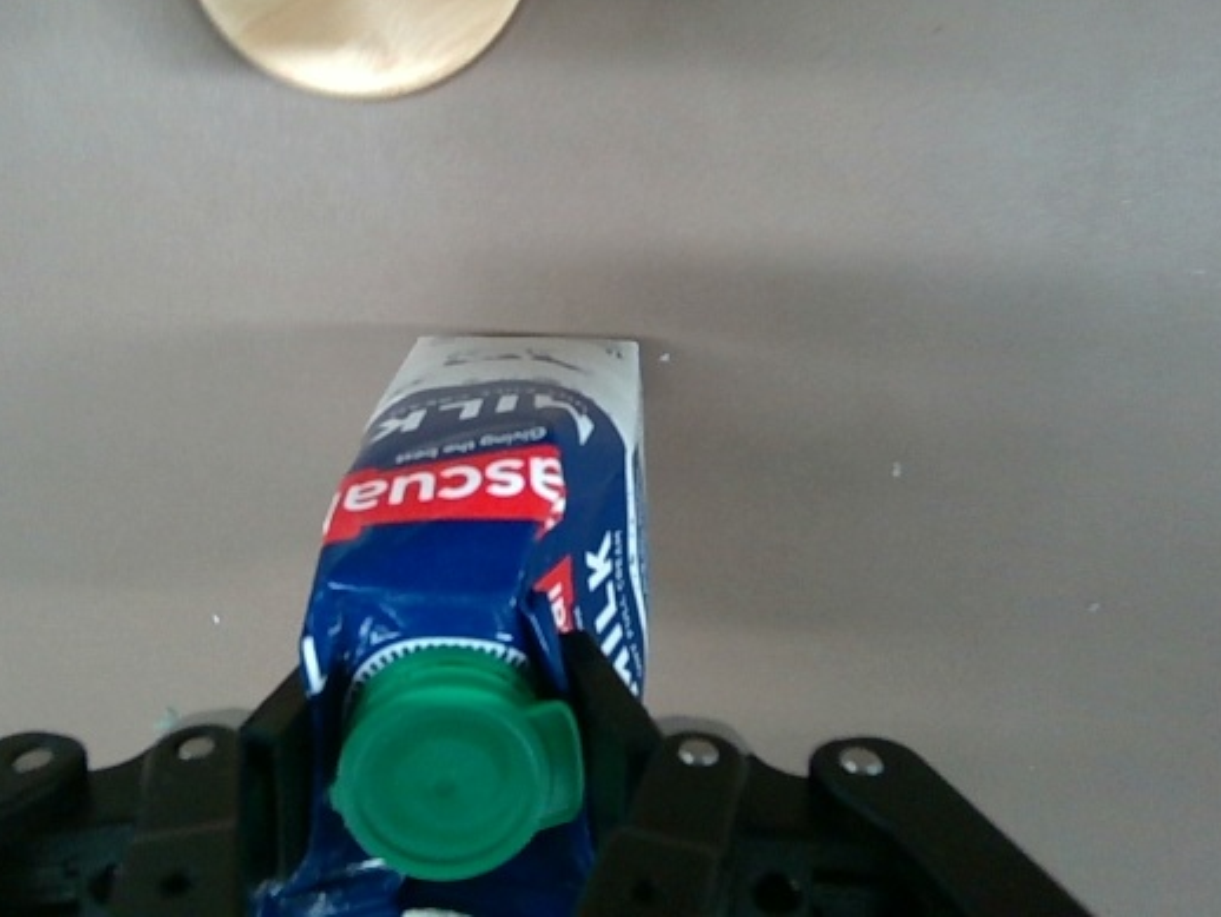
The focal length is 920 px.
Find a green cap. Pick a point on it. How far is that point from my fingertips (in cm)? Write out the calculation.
Where the fingertips would meet: pixel (461, 706), depth ≈ 16.4 cm
Green cap: pixel (456, 764), depth ≈ 12.3 cm
Ahead = object depth − fingertip depth = 12.3 − 16.4 = -4.1 cm
Right of the fingertips ≈ 0.2 cm
Down from the fingertips ≈ -0.8 cm
Total distance = √(ahead² + right² + down²) = √((-4.1)² + 0.2² + (-0.8)²) = 4.2 cm
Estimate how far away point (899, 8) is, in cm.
32.1
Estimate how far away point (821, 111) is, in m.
0.328
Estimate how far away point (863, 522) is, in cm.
35.5
